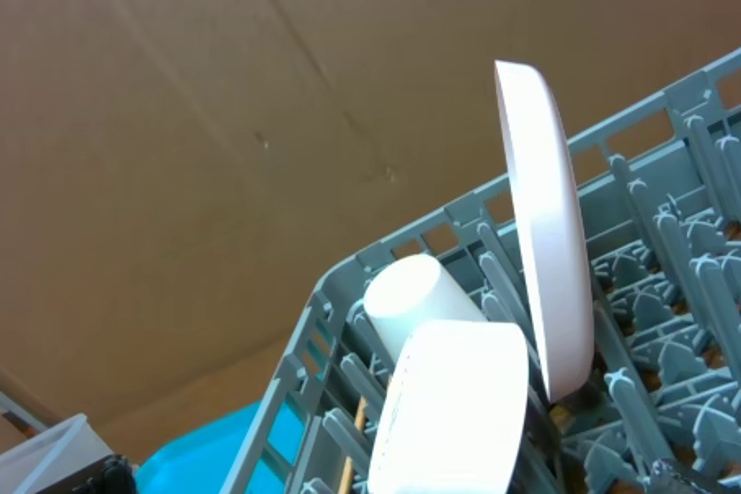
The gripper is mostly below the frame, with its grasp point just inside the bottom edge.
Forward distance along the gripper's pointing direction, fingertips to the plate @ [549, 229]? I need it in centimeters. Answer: 12 cm ahead.
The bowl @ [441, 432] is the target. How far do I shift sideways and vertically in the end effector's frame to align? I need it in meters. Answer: Shift 0.02 m to the right and 0.08 m down.
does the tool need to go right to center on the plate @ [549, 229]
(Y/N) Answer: Y
